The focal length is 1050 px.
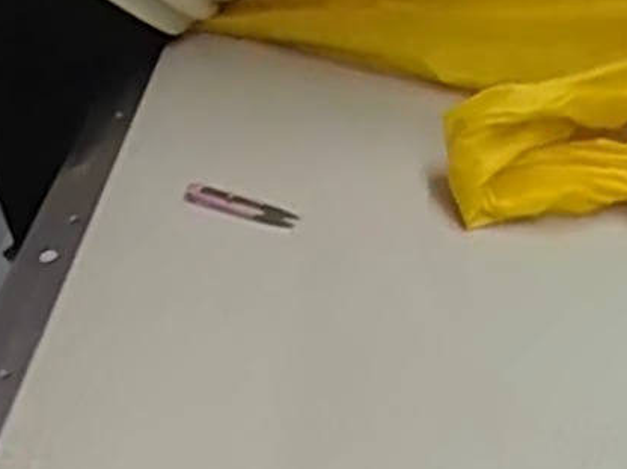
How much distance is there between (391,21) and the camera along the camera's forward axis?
1165mm

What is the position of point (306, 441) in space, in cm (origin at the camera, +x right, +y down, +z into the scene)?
(-0.6, 16.5, 84.3)

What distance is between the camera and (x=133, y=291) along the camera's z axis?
82.4 centimetres

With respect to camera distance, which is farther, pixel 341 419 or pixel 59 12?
pixel 59 12

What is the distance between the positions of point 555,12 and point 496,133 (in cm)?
33.3

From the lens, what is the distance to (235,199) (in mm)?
861

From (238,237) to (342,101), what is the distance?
0.18 meters

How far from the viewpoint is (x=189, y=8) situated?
111.7 cm

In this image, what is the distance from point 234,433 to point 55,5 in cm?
45.6

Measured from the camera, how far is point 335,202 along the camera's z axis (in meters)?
0.86

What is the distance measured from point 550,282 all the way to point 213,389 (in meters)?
0.28

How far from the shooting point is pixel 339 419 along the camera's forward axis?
84.7 centimetres

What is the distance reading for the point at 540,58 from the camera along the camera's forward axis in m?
1.14

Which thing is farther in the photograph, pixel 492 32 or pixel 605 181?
pixel 492 32

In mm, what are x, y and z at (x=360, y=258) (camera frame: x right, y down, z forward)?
(38, 19, 849)

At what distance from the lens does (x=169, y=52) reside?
111.4 centimetres

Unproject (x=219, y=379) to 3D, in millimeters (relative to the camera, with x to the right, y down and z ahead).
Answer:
(-74, 113, 822)

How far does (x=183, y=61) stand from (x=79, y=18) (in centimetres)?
12.3

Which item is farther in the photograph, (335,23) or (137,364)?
(335,23)

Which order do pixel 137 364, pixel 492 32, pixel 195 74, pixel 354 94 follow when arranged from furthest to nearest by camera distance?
pixel 492 32, pixel 195 74, pixel 354 94, pixel 137 364

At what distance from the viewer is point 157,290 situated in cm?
83.0

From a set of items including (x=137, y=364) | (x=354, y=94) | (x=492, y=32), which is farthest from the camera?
(x=492, y=32)

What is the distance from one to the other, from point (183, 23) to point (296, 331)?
447 mm
